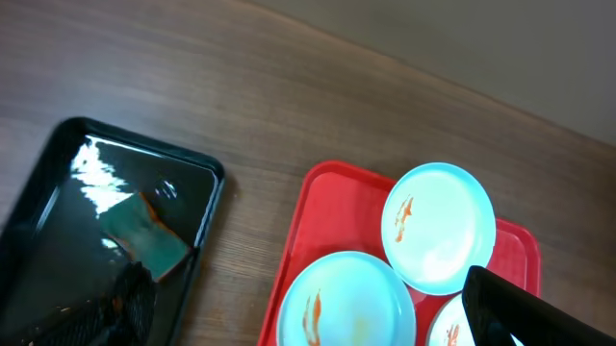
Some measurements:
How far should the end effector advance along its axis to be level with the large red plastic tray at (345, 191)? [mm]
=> 313 millimeters
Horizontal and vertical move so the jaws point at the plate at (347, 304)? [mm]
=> 52 millimeters right; 260 millimeters down
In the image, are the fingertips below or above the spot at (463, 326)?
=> Above
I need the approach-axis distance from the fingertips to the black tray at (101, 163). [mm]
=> 263 millimeters
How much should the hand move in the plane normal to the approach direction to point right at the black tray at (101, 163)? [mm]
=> 245 millimeters left; 79 millimeters down
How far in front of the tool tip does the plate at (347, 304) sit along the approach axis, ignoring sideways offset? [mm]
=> 220 millimeters
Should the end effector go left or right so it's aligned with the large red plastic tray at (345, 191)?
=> Right
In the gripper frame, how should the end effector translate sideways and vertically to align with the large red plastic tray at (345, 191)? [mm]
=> 51 millimeters right; 144 millimeters down
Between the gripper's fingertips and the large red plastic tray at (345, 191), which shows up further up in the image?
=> The large red plastic tray at (345, 191)
